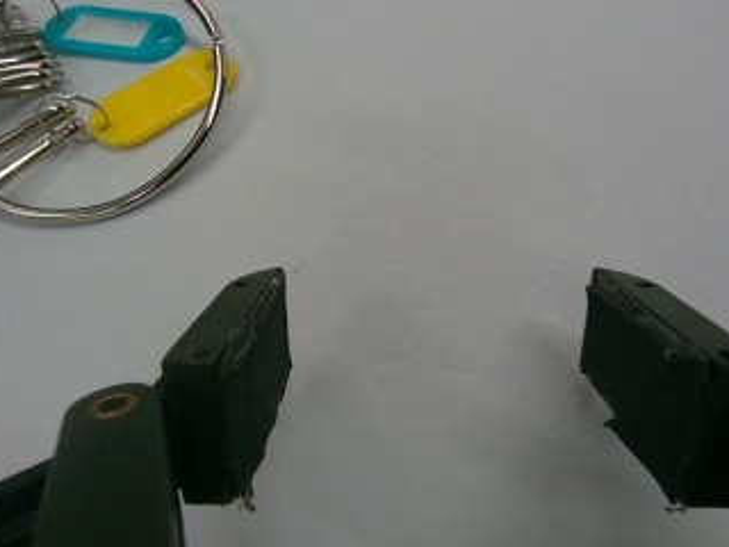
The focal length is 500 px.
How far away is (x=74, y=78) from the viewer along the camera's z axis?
0.546ft

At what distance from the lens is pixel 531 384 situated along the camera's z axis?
110 millimetres

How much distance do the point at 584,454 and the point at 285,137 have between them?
0.12 metres

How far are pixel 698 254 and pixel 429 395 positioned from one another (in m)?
0.08

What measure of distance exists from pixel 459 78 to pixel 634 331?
0.11 m

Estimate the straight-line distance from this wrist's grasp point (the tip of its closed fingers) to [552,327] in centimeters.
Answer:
3.0

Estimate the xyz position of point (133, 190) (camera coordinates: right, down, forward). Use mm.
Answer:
(-63, -23, 140)

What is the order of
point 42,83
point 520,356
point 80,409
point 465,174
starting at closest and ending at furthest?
point 80,409
point 520,356
point 465,174
point 42,83

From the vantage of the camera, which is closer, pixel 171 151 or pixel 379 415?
pixel 379 415

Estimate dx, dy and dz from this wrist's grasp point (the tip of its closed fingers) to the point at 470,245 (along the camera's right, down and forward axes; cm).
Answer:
(1.2, -1.4, 1.5)

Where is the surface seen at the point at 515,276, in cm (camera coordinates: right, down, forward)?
(3.8, 0.1, 12.2)

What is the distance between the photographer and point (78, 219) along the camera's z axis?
0.14 metres

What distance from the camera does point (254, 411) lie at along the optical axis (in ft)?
0.24

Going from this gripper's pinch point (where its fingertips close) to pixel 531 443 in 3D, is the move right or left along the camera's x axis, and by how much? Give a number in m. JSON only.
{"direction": "right", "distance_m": 0.020}

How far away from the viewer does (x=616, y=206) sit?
0.13 m

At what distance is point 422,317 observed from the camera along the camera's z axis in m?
0.12

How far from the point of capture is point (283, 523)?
0.10 metres

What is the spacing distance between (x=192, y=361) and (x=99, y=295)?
80mm

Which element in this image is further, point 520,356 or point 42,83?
point 42,83

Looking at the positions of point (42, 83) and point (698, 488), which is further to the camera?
point (42, 83)

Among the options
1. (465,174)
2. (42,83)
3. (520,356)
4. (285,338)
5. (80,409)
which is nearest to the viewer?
(80,409)

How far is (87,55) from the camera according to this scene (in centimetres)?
17.1

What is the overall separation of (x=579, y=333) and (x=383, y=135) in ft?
0.26

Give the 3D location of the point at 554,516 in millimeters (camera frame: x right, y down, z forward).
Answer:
(38, 49, 97)

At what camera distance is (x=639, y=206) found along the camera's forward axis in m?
0.13

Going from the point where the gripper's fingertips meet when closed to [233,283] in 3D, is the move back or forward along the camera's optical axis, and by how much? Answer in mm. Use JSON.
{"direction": "back", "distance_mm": 24}

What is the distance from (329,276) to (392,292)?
0.02 meters
